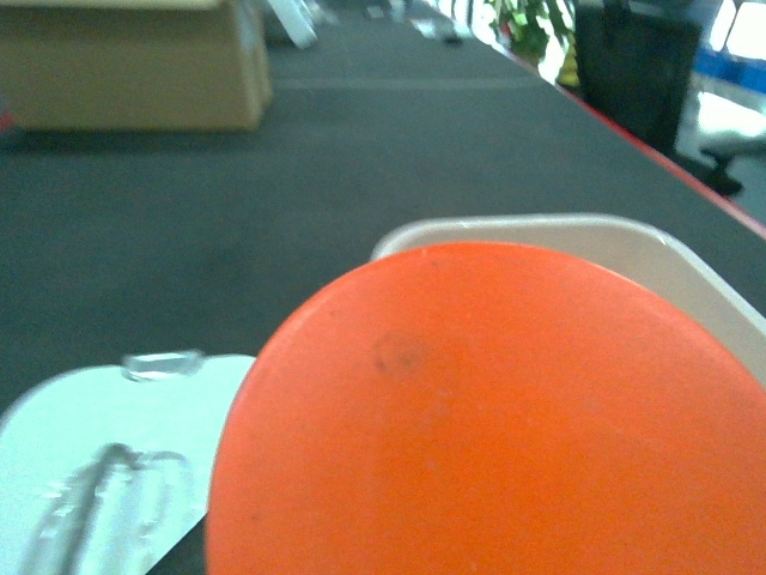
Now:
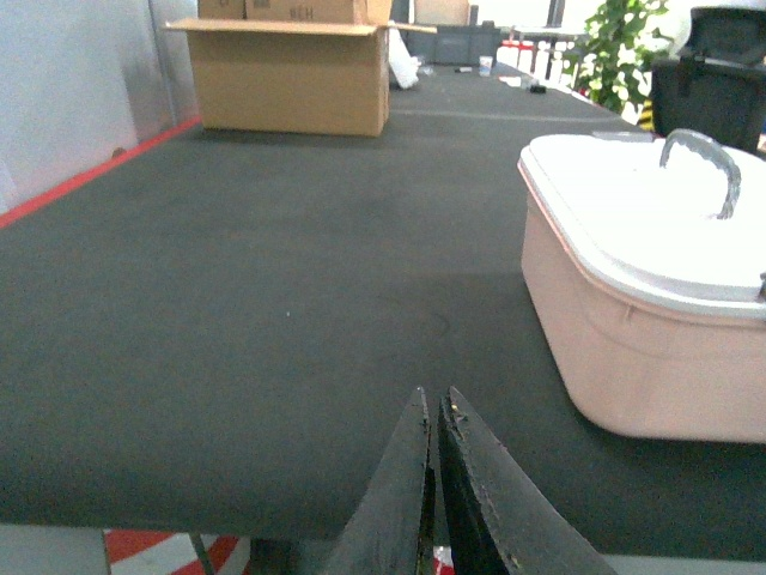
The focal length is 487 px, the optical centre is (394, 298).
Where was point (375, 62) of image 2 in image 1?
[230, 37]
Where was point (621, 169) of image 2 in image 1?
hidden
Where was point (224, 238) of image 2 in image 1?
out of view
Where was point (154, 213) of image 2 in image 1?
out of view
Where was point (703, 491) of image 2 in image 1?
out of view
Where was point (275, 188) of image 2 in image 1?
[91, 238]
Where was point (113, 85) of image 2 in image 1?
out of view
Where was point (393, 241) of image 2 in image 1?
[233, 332]
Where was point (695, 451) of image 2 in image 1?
out of view
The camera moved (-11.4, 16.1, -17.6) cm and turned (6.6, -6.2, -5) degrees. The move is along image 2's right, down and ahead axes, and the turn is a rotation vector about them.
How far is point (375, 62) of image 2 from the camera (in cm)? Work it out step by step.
Match in image 1: (230, 37)
Lens distortion: small
Without the rotation = (230, 37) rotated by (-6.6, 6.2, 5) degrees = (313, 101)
Shift in x = 313 - 375 = -62 px
Pixels from centre = 313 - 394 = -81 px
Depth = (focal length * move right - pixels from centre * move ahead) / shift = (487 * (-11.4) - (-81) * (-17.6)) / (-62) = (-5551.8 - 1425.6) / (-62) = -6977.4 / (-62) = 112.5 cm
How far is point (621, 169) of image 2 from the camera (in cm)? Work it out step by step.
Match in image 1: hidden, so can't triangulate
Estimated depth ~ 43.8 cm
